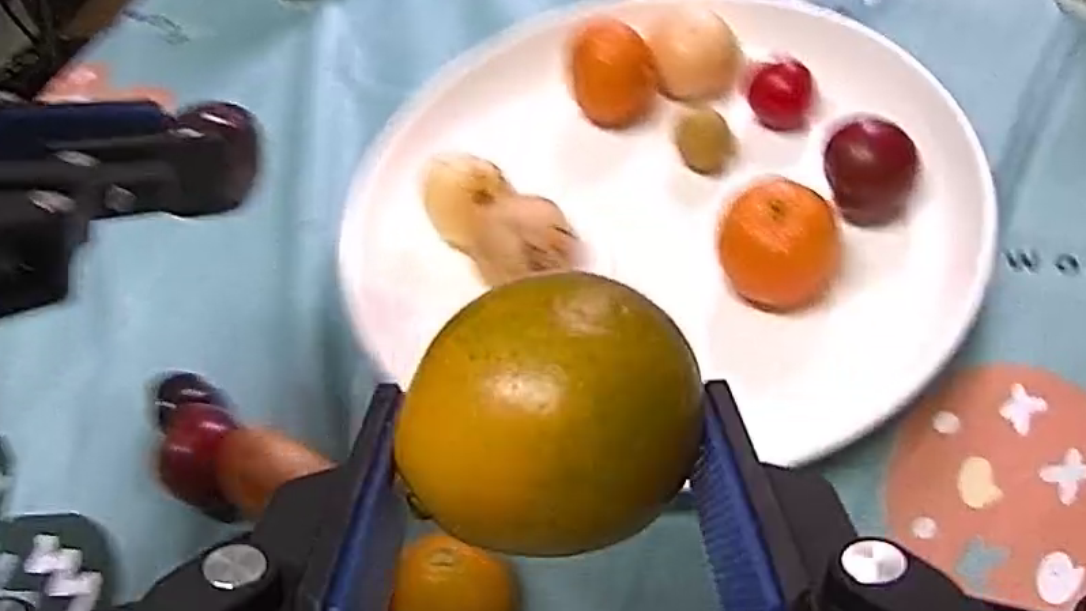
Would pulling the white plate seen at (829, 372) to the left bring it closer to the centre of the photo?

yes

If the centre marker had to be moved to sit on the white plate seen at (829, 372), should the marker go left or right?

right

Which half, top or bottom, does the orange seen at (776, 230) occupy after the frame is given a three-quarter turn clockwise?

top

